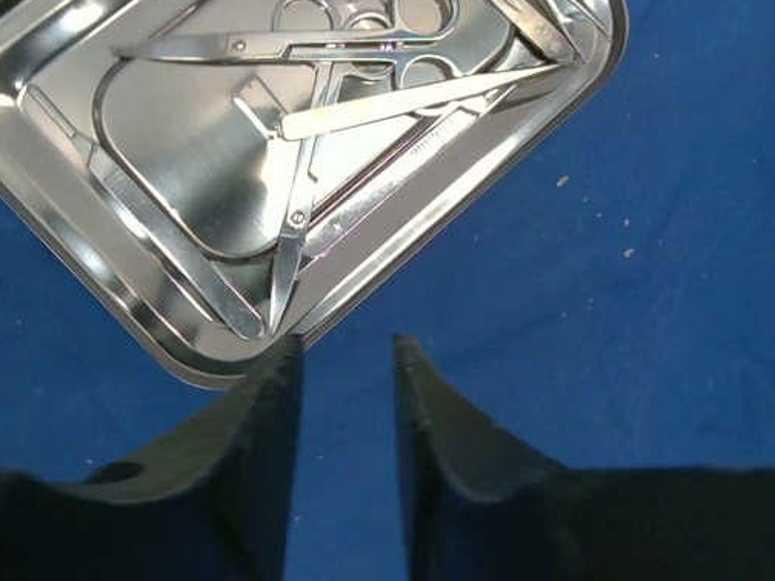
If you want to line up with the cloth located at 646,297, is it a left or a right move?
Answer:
Right
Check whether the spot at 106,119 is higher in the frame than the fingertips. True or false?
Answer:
True
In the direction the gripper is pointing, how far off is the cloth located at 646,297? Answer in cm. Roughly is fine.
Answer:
8 centimeters
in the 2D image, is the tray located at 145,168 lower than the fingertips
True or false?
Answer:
False
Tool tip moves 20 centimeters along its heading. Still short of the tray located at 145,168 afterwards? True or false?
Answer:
False
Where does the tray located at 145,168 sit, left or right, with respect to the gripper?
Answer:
Left
